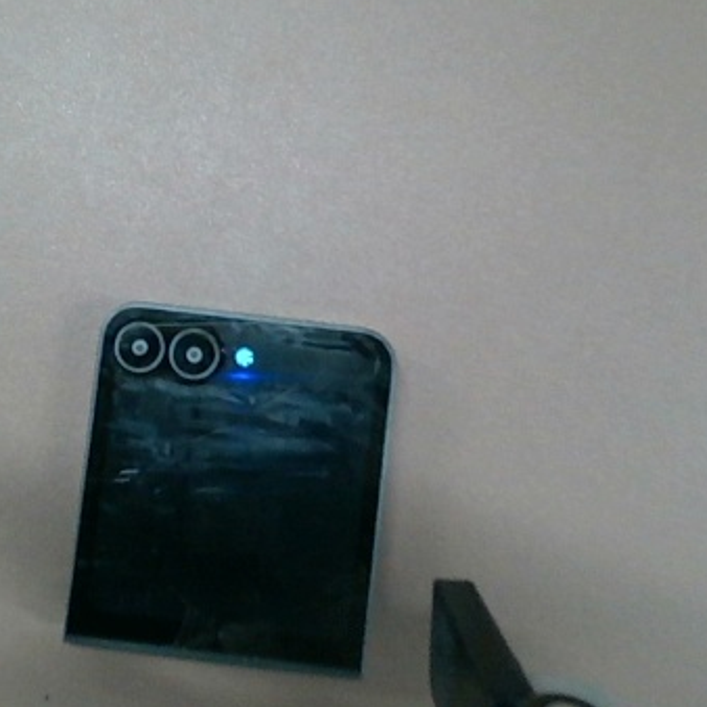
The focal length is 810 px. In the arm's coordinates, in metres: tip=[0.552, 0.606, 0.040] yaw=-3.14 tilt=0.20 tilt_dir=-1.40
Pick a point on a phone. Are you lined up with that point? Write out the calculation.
Phone: at (229, 526)
Going straight down, the gripper lands at: (211, 567)
Offset right in the picture ≈ 0.004 m
Offset up in the picture ≈ 0.009 m
Picture right, in the arm's axes = (cos(yaw), sin(yaw)) = (cos(-3.14), sin(-3.14)) = (-1.000, -0.002)
Picture up, in the arm's axes = (-sin(yaw), cos(yaw)) = (0.002, -1.000)
Move = offset right × picture right + offset up × picture up = 0.004 × (-1.000, -0.002) + 0.009 × (0.002, -1.000) = (-0.004, -0.009) m
Goal = tip + move = (0.552, 0.606) + (-0.004, -0.009) = (0.548, 0.597) m
Length of the move = √((-0.004)² + (-0.009)²) = 0.010 m
Lined up (within 0.02 m)? 0.010 < 0.02, so yes
